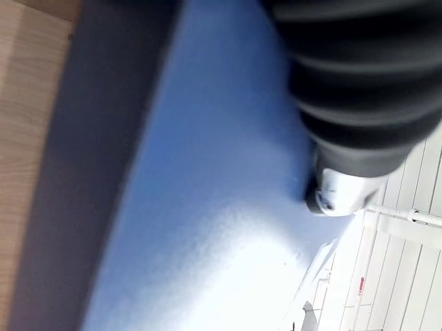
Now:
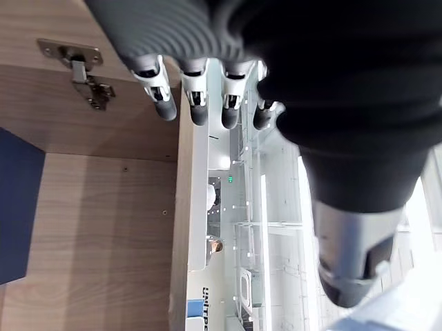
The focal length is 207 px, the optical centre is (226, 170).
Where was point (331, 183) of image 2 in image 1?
on the gripper
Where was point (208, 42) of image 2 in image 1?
moved
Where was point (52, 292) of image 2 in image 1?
out of view
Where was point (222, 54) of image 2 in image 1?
moved
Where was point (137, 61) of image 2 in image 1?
moved
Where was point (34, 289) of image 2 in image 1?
out of view
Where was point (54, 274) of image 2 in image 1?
out of view
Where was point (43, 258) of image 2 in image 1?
out of view
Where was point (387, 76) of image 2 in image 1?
on the gripper
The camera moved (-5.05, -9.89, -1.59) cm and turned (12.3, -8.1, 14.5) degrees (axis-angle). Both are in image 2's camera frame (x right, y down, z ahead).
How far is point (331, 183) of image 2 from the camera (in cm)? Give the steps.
Match in image 1: it moves with the camera, so can't triangulate
Depth ≈ 6.8 cm
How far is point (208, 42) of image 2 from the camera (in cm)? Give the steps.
Match in image 1: it moved, so can't triangulate
Depth ≈ 6.2 cm
